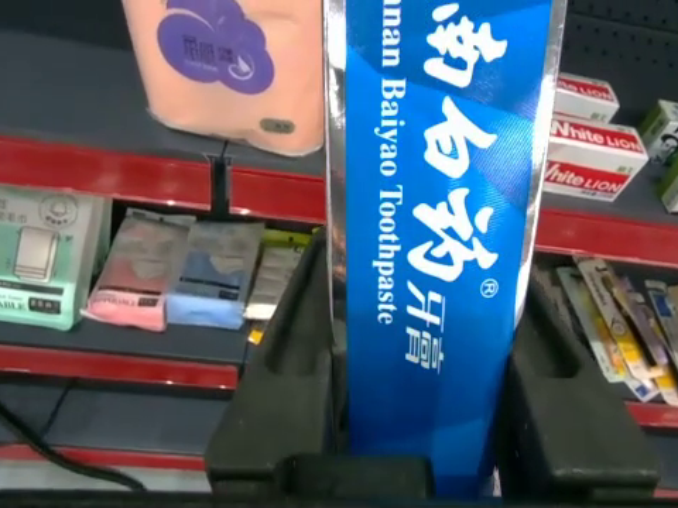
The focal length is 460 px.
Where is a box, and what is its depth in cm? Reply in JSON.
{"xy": [596, 150], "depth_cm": 38.1}
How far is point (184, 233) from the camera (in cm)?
80.7
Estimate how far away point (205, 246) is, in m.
0.79
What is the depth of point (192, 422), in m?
1.02
